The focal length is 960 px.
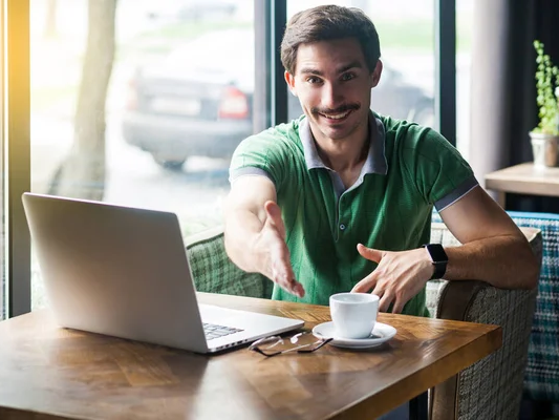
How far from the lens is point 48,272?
5.74 feet

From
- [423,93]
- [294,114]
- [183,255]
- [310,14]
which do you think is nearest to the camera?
[183,255]

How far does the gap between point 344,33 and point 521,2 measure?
2.12 meters

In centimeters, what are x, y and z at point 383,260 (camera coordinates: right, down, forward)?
(21, 10, 197)

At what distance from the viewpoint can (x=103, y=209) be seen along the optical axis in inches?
61.9

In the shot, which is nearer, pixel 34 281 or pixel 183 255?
pixel 183 255

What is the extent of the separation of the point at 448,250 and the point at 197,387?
0.88 metres

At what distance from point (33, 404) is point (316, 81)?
49.9 inches

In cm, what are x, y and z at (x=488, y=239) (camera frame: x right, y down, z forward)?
(48, 7, 220)

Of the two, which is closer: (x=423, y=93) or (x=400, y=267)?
(x=400, y=267)

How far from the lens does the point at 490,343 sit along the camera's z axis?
1.69 meters

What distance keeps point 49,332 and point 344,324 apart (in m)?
0.54

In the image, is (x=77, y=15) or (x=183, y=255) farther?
(x=77, y=15)

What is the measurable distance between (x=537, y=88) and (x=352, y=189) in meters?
2.27

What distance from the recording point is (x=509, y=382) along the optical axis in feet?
7.97

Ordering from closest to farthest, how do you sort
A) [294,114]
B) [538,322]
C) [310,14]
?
[310,14] → [538,322] → [294,114]

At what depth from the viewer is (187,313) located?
1.53m

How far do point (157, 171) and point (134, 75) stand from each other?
0.95 ft

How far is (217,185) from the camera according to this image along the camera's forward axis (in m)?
3.07

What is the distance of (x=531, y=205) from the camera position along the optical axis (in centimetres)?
448

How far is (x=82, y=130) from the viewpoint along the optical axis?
7.97ft

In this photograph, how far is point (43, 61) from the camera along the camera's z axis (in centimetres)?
227

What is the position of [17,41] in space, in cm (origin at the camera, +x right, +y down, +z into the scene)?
(-58, -37, 214)
